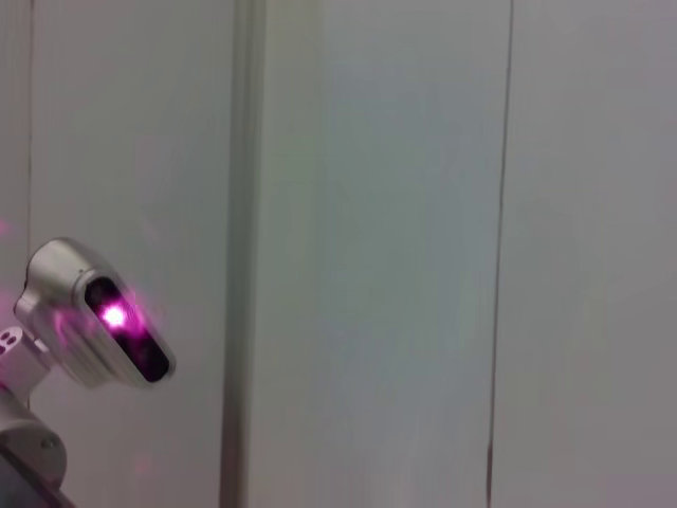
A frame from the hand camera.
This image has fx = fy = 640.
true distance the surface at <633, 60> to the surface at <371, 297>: 0.38 m
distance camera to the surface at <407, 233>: 0.62 m
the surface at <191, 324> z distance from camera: 1.21 m
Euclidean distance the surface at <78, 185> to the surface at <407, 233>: 0.77 m
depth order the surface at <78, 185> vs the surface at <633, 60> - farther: the surface at <78, 185>
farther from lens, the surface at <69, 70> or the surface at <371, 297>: the surface at <69, 70>
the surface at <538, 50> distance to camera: 0.46 m
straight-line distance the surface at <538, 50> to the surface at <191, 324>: 0.91 m
